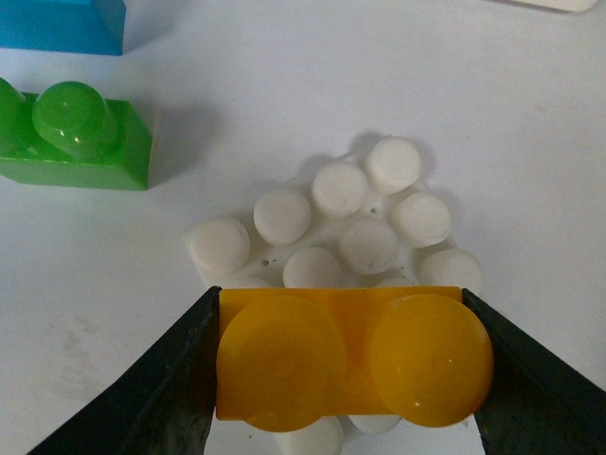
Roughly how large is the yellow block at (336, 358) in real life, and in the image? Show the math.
Physical span ≈ 5.7 cm
Opposite edges: (217, 360), (492, 356)
Span in pixels = sqrt((492 - 217)^2 + (360 - 356)^2) = 275 px
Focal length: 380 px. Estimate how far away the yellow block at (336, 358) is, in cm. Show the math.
Depth = focal length * physical span / span in pixels = 380 * 5.7 / 275 = 7.9 cm
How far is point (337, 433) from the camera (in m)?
0.170
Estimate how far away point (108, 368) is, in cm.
17.5
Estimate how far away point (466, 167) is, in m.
0.229
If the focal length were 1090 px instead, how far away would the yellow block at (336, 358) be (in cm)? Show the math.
Depth = focal length * physical span / span in pixels = 1090 * 5.7 / 275 = 22.6 cm
